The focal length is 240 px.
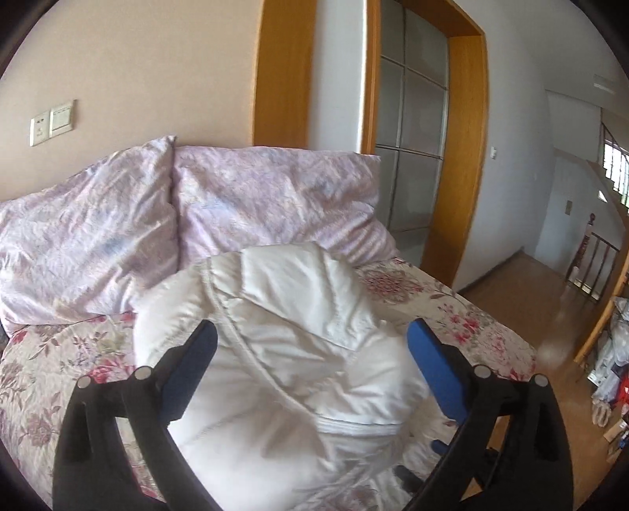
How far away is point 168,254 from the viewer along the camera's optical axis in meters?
0.436

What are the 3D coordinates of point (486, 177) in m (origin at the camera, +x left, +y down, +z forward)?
(-1.121, -0.512, 1.210)

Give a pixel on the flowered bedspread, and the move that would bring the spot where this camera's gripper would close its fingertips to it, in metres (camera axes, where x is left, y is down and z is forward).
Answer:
(464, 326), offset (-0.315, 0.112, 0.285)

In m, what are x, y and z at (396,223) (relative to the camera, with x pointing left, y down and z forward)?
(-0.486, -0.193, 1.352)

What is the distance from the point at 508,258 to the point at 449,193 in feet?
6.123

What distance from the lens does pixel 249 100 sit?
1.707 feet

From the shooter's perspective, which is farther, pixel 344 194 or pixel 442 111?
pixel 442 111

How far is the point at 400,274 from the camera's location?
601 millimetres

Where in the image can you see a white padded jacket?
(283, 346)

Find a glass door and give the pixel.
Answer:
(425, 138)

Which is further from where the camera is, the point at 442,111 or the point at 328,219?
the point at 442,111

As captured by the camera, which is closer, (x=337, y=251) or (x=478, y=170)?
(x=337, y=251)

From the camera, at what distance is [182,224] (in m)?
0.464

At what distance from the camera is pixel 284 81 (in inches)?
20.49

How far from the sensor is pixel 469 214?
1.246 meters

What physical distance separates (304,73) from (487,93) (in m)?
1.249

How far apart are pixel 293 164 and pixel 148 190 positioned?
0.335 metres

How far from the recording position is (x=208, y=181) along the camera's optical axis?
464 millimetres

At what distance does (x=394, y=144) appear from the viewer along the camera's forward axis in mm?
1117

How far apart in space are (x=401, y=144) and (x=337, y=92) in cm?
67.9
